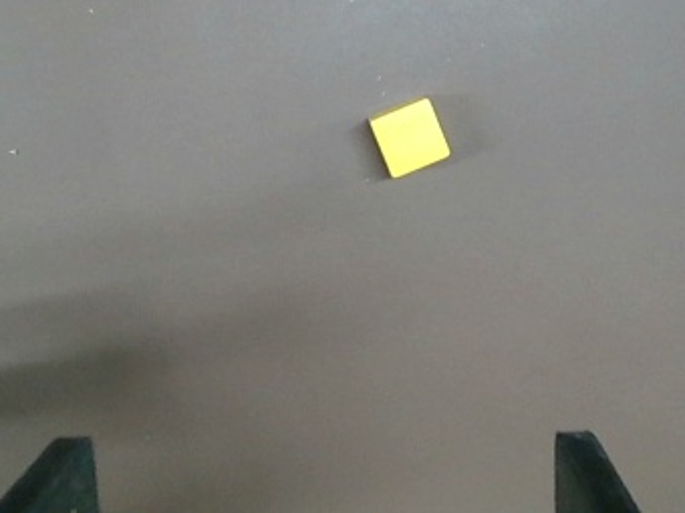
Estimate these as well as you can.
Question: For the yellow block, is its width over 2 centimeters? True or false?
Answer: True

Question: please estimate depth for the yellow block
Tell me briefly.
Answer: Depth: 65.6 centimeters.

